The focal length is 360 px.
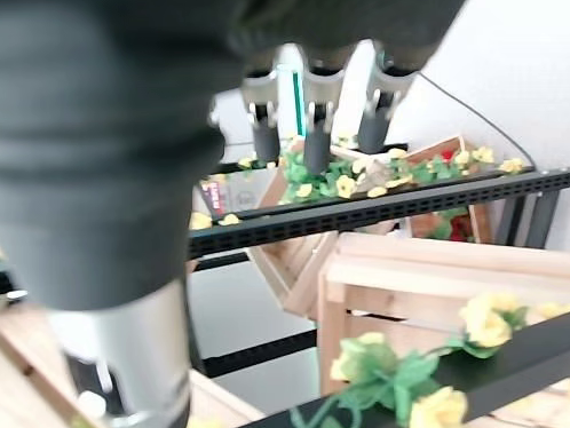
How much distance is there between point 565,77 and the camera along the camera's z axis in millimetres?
998

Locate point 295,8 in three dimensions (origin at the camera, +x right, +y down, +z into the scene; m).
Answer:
(0.002, -0.040, 0.075)

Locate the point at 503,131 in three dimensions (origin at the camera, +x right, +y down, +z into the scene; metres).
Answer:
(0.683, -0.256, 1.203)

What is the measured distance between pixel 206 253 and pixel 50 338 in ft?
0.81

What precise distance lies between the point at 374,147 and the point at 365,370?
0.15 meters

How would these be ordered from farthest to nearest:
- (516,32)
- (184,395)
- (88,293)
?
(516,32) > (184,395) > (88,293)

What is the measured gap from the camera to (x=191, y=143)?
0.06 metres

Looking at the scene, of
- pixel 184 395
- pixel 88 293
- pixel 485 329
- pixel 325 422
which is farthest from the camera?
pixel 485 329

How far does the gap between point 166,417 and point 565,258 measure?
0.58 m

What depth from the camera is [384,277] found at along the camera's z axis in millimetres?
477

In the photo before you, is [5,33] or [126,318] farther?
[126,318]

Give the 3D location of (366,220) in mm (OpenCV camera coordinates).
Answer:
(154, 13, 693)

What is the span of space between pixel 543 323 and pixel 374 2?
313 millimetres

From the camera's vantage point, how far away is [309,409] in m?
0.22

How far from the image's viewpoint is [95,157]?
5.3 cm

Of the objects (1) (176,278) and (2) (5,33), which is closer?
(2) (5,33)

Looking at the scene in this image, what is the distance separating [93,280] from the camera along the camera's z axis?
6.2 cm

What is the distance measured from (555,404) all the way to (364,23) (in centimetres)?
69.3

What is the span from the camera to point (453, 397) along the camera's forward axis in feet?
0.65

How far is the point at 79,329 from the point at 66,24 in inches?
2.10

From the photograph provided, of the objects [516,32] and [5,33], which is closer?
[5,33]

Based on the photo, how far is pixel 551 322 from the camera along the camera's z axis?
0.30m

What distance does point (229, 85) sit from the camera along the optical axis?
0.211 ft
